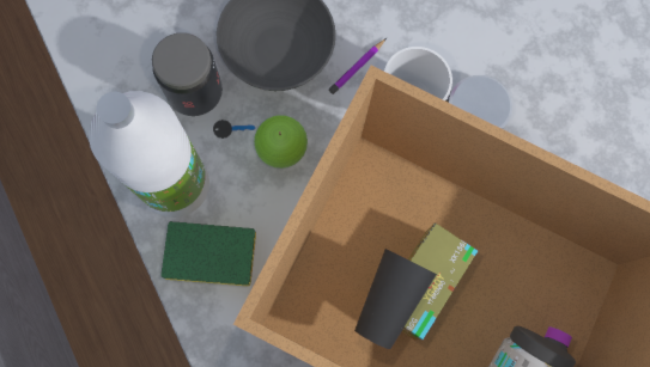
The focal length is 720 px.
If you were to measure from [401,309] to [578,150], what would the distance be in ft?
1.196

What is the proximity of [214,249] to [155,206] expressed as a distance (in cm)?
9.3

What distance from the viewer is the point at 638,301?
81.8 centimetres

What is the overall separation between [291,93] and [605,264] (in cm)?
47.3

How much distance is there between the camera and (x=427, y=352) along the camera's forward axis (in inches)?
35.65

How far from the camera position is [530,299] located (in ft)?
3.028

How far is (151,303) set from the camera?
161.2 centimetres

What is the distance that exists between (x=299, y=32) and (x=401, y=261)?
0.375 meters

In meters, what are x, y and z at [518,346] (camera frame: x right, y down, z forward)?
(0.212, 0.177, 0.784)

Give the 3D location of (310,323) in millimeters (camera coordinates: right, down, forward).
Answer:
(-18, 176, 910)

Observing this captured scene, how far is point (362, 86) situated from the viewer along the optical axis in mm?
751

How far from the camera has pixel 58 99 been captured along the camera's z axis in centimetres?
171.0

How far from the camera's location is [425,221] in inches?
37.09

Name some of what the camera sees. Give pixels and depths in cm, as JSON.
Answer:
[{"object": "bottle", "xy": [149, 152], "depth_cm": 69.6}, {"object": "cup", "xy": [393, 298], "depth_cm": 79.4}, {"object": "sponge", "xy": [208, 254], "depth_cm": 90.3}, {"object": "pencil", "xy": [356, 67], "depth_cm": 98.0}]

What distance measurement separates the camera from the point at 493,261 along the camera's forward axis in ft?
3.060
